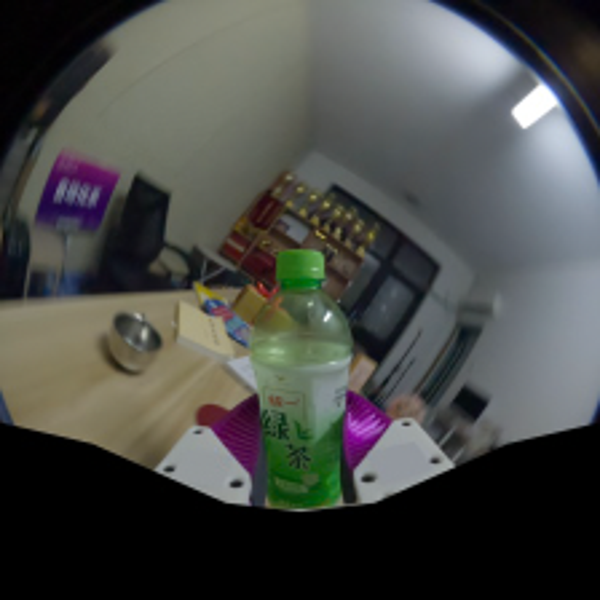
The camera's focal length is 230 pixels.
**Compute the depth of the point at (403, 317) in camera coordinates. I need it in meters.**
3.544 m

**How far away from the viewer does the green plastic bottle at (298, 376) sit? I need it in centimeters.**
9.2 cm

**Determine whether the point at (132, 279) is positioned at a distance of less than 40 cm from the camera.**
No

